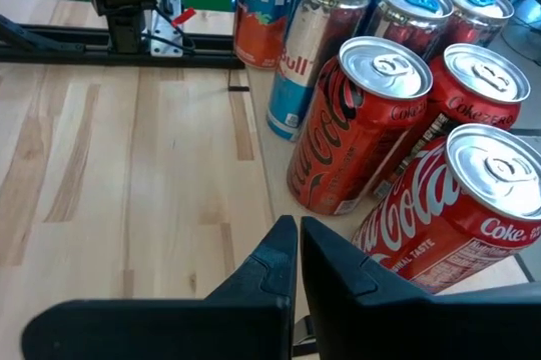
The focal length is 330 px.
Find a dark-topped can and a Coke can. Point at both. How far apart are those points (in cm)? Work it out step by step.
Dark-topped can: pixel (408, 21), depth ≈ 20.2 cm
Coke can: pixel (374, 80), depth ≈ 17.1 cm
Offset across the image ≈ 5.6 cm
Depth offset = 20.2 - 17.1 = 3.1 cm
Total distance = √(offset across the image² + depth offset²) = √(5.6² + 3.1²) = 6.4 cm
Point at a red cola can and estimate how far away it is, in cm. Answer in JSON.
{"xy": [481, 89], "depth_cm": 18.2}
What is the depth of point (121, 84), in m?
0.505
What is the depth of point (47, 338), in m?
0.034
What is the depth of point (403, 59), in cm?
18.6
